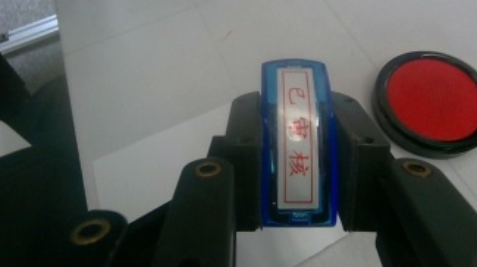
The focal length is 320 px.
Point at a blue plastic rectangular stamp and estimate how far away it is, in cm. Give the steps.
Position in the image: (300, 169)
Edges: (299, 60), (299, 225)
Apparent size = 225 - 60 = 165 px
Real size ~ 4.6 cm
Distance = focal length * real size / apparent size = 320 * 4.6 / 165 = 8.9 cm
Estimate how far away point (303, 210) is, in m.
0.082
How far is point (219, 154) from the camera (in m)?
0.079
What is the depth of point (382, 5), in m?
0.242
